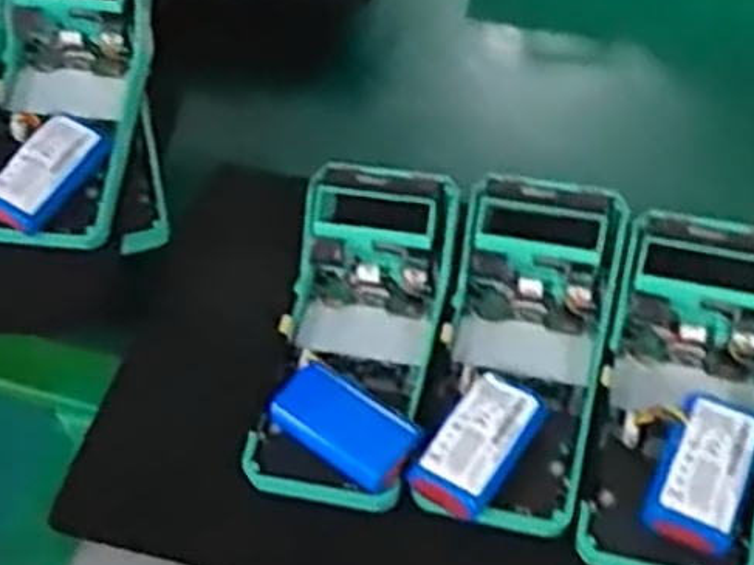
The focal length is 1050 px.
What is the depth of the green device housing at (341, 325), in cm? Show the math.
Edge pixels: (395, 169), (317, 504)
Physical size ≈ 17.1 cm
Apparent size = √((395 - 317)² + (504 - 169)²) = 344 px
Distance = focal length · physical size / apparent size = 1050 · 17.1 / 344 = 52.2 cm
